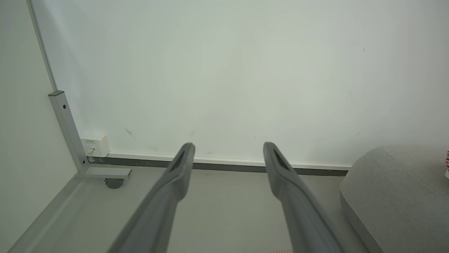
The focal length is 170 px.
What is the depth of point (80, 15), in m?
0.508
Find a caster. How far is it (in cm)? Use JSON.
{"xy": [114, 183], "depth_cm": 65.9}
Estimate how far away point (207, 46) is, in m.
0.571
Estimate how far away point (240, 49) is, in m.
0.578
